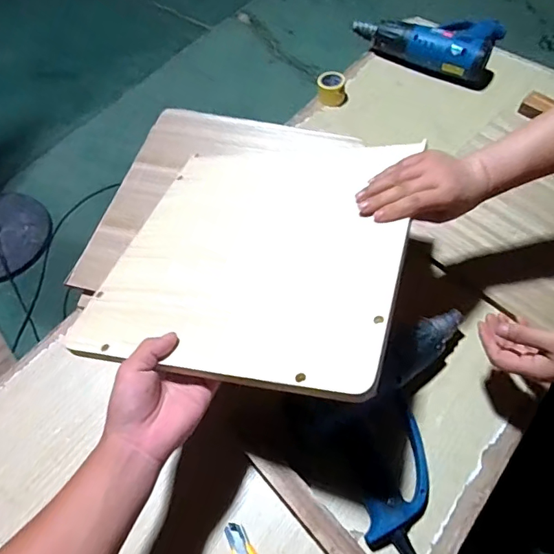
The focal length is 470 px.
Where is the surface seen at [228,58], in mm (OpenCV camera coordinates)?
(-267, -1195, 2585)

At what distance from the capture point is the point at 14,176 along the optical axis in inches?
80.71

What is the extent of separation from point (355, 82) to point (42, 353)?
0.750 meters

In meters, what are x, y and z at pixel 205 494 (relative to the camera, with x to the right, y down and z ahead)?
(-0.087, 0.264, 0.575)

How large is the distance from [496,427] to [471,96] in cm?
62.5

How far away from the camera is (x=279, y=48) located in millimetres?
2550

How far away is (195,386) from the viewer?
47.5cm

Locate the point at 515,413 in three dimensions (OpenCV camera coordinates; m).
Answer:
(0.307, 0.175, 0.608)

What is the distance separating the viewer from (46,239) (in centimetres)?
191.9

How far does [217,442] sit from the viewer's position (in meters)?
0.599

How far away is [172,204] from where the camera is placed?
0.670m

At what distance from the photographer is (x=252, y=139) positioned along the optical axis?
0.758 metres

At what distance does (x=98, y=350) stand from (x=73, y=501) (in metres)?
0.159

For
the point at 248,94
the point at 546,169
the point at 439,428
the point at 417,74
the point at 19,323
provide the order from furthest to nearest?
the point at 248,94 → the point at 19,323 → the point at 417,74 → the point at 439,428 → the point at 546,169

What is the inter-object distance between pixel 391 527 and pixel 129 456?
0.298m

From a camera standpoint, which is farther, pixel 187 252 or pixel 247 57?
pixel 247 57

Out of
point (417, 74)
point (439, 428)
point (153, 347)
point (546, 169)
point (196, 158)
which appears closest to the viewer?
point (153, 347)

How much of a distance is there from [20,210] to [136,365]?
5.866ft

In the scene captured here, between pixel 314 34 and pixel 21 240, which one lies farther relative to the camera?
pixel 314 34

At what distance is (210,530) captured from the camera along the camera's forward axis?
0.554 m

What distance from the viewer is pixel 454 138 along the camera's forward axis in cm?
84.4

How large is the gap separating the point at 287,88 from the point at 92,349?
231.2 centimetres

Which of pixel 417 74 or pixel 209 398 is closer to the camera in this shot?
pixel 209 398
